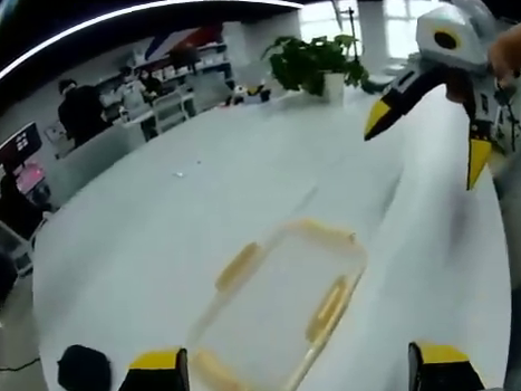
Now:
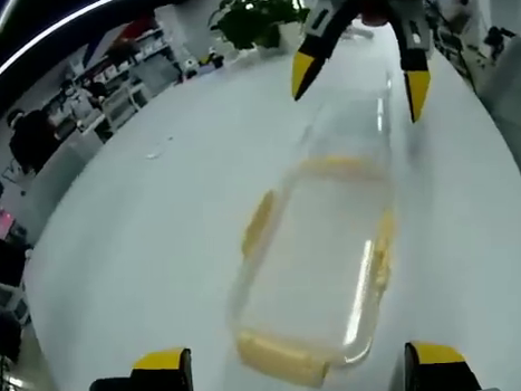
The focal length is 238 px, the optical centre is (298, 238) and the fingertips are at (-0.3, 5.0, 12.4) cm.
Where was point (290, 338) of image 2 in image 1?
[230, 365]
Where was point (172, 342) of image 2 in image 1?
[156, 343]
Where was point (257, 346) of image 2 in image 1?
[204, 365]
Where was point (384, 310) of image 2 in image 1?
[319, 364]
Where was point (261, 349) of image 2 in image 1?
[207, 368]
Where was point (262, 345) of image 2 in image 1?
[208, 366]
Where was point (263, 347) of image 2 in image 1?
[208, 367]
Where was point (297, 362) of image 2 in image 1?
[228, 385]
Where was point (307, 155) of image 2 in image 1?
[300, 216]
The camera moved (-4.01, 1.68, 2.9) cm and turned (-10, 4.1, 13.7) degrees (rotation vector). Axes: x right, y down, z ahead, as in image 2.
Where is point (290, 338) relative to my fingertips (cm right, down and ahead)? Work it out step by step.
Same point in image 1: (230, 365)
Lens distortion: too large to triangulate
Depth ≈ 15.7 cm
Right of the camera ≈ -0.6 cm
Down from the camera ≈ 7.0 cm
From the fingertips = (right, down, depth) - fingertips = (-0.6, 7.0, 15.7) - (-0.3, 5.0, 12.4) = (-0.3, 2.0, 3.3) cm
Between the fingers? no
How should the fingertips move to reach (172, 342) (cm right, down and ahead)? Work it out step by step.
Same point in image 1: (156, 343)
Lens distortion: too large to triangulate
Depth ≈ 17.2 cm
Right of the camera ≈ -11.0 cm
Down from the camera ≈ 9.0 cm
From the fingertips = (right, down, depth) - fingertips = (-11.0, 9.0, 17.2) - (-0.3, 5.0, 12.4) = (-10.7, 4.0, 4.8) cm
Between the fingers? no
